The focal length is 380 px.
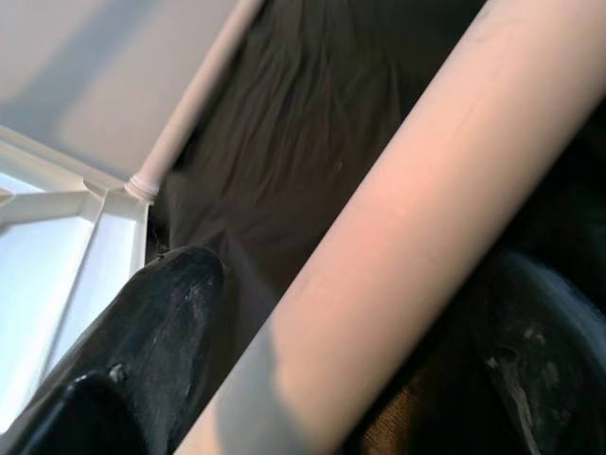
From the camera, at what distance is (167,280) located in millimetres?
74

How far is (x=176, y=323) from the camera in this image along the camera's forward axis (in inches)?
2.92

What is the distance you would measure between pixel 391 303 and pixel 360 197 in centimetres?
2.4

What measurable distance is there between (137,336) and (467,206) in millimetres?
65

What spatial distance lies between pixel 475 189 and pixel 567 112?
2.3 cm

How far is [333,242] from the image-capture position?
0.086 m

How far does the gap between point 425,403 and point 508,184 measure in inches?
2.16

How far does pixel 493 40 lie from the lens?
0.077m

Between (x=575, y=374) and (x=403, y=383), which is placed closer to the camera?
(x=575, y=374)

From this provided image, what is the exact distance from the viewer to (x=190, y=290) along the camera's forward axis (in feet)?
0.269

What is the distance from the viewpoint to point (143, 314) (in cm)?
6.5

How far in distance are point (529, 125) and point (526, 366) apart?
0.047 meters

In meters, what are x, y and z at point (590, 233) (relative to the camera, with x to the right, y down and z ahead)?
(0.068, 0.002, 0.090)

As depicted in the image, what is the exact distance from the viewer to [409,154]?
0.081 meters

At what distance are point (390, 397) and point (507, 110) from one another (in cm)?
6.9

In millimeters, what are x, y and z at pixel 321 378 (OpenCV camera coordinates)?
(4, 31, 76)

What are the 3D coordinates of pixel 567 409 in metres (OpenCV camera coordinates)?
(0.044, 0.031, 0.064)

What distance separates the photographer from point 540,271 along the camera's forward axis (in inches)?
2.98

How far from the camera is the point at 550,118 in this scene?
0.242 ft
